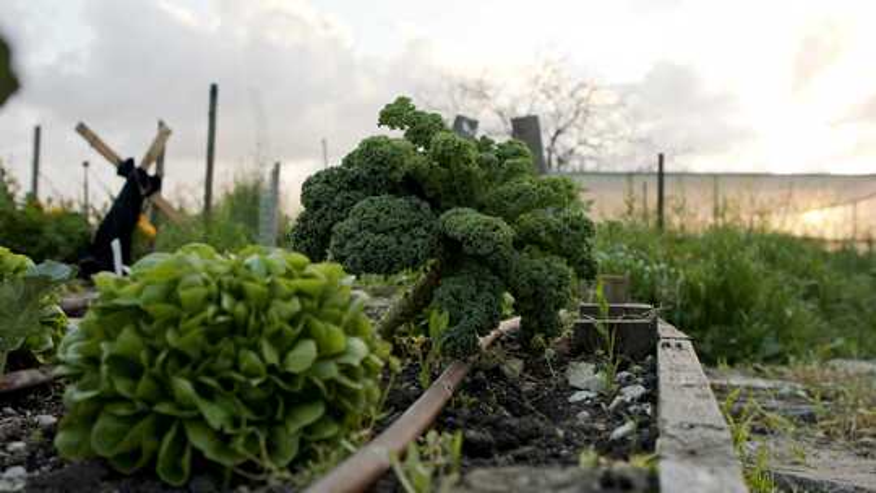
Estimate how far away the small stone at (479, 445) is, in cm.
216.8
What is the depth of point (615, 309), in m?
3.990
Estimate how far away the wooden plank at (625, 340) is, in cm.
350.8
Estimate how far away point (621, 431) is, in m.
2.342
